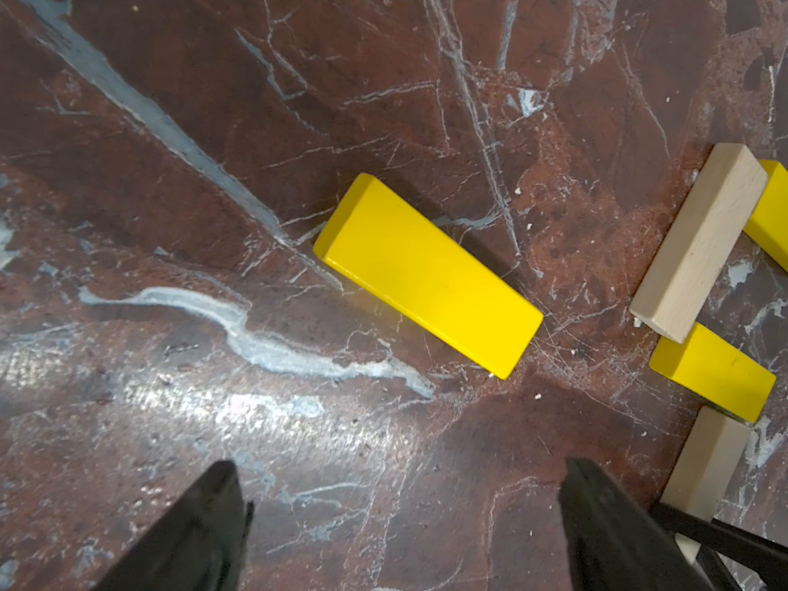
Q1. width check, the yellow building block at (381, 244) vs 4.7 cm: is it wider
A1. No

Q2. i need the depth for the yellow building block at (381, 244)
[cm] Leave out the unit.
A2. 14.5

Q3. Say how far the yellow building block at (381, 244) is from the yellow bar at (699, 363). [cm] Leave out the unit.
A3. 18.8

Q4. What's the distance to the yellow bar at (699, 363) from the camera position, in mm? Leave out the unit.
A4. 227

